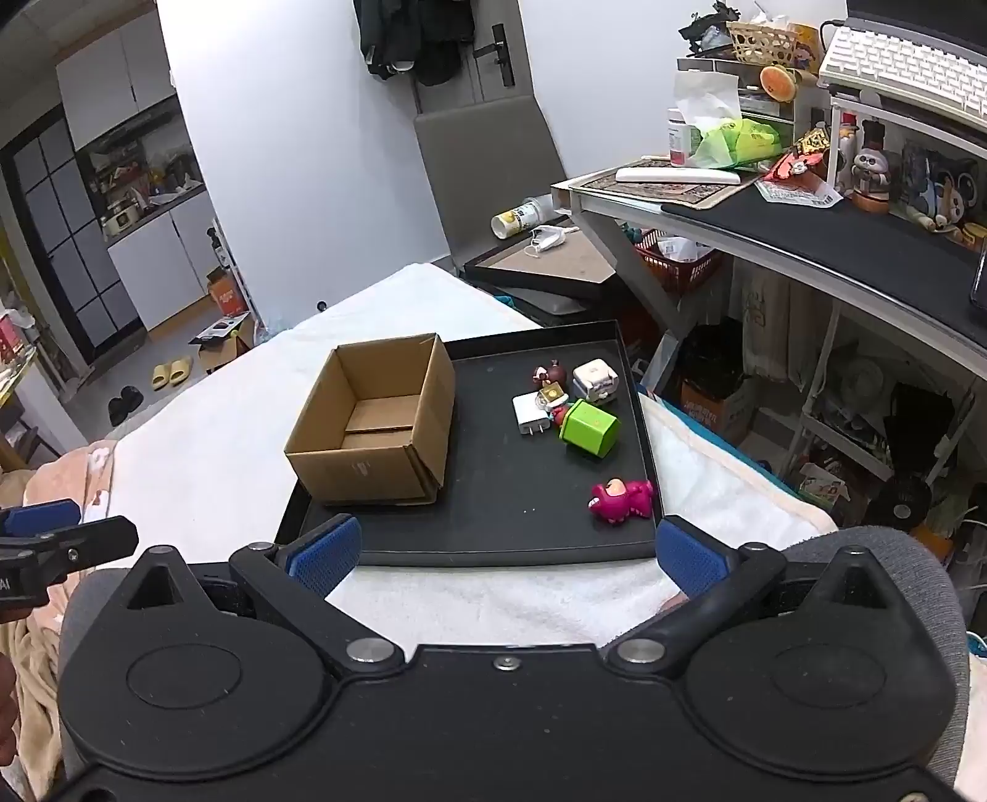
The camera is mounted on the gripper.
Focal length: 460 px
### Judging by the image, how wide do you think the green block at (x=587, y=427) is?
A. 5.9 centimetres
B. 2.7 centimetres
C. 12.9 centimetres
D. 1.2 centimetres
A.

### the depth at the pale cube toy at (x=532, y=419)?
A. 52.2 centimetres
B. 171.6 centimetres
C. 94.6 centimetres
A.

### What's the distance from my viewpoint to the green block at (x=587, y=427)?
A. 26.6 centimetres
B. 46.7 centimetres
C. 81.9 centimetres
B.

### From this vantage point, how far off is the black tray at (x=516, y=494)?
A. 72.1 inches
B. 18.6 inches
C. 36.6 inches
B.

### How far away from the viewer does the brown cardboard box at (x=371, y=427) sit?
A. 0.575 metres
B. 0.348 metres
A.

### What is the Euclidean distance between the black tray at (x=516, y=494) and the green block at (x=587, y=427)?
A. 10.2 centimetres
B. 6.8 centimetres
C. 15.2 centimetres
A.

